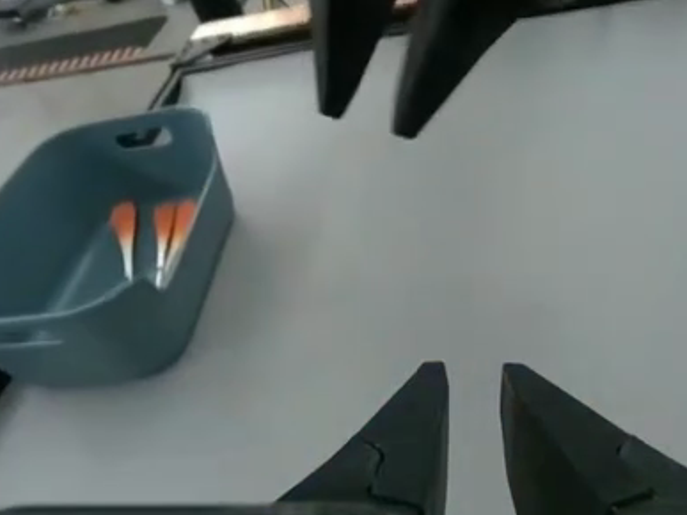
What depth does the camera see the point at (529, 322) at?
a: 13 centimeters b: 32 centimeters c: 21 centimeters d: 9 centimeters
b: 32 centimeters
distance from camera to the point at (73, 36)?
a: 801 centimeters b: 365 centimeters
b: 365 centimeters
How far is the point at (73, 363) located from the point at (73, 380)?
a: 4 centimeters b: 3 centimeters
b: 3 centimeters
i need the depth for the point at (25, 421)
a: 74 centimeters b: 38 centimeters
b: 38 centimeters
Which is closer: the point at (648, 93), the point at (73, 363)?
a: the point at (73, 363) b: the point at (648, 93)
a: the point at (73, 363)
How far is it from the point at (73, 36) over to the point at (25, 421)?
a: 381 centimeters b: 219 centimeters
a: 381 centimeters
